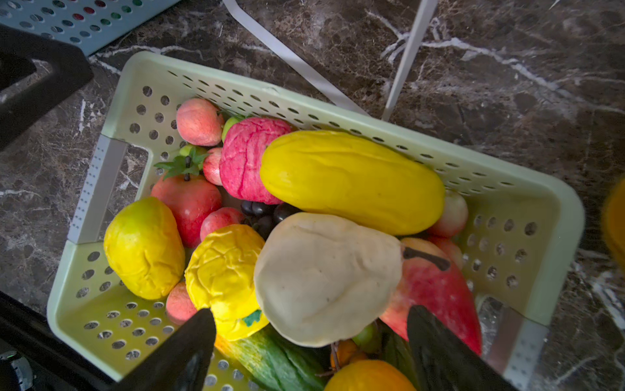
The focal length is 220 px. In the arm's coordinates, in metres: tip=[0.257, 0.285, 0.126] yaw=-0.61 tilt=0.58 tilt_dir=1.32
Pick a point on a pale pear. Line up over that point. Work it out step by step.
Pale pear: at (325, 281)
Spot straight below the gripper: (312, 312)
Gap right in the picture ≈ 0.005 m
Gap up in the picture ≈ 0.013 m
Picture right, in the arm's axes = (cos(yaw), sin(yaw)) = (cos(-0.61), sin(-0.61)) = (0.820, -0.573)
Picture up, in the arm's axes = (-sin(yaw), cos(yaw)) = (0.573, 0.820)
Move = gap right · picture right + gap up · picture up = 0.005 · (0.820, -0.573) + 0.013 · (0.573, 0.820) = (0.012, 0.008) m
Goal = tip + move = (0.257, 0.285) + (0.012, 0.008) = (0.269, 0.293) m
Length of the move = √(0.012² + 0.008²) = 0.014 m
Lined up already (within 0.02 m)? 0.014 < 0.02, so yes
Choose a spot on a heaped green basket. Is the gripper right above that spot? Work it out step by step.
Heaped green basket: at (541, 203)
Spot straight below the gripper: (312, 312)
Gap right in the picture ≈ 0.115 m
Gap up in the picture ≈ 0.046 m
Picture right, in the arm's axes = (cos(yaw), sin(yaw)) = (cos(-0.61), sin(-0.61)) = (0.820, -0.573)
Picture up, in the arm's axes = (-sin(yaw), cos(yaw)) = (0.573, 0.820)
Move = gap right · picture right + gap up · picture up = 0.115 · (0.820, -0.573) + 0.046 · (0.573, 0.820) = (0.121, -0.028) m
Goal = tip + move = (0.257, 0.285) + (0.121, -0.028) = (0.378, 0.257) m
Length of the move = √(0.121² + (-0.028)²) = 0.124 m
Lined up (within 0.02 m)? 0.124 ≥ 0.02, so no
